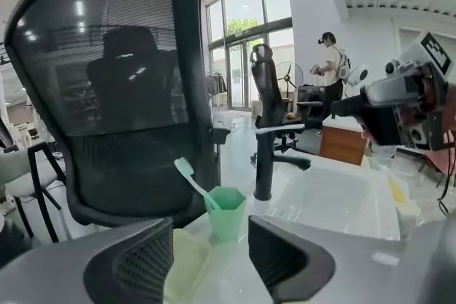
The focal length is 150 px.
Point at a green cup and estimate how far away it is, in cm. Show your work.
Position in the image: (226, 221)
Endpoints: (208, 214), (243, 214)
Span in the image = 243 - 208 = 35 px
True span ~ 5.7 cm
Distance from the camera = focal length * true span / span in the image = 150 * 5.7 / 35 = 24.4 cm
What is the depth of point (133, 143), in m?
0.33
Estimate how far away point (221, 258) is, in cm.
21.8
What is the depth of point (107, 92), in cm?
24.6
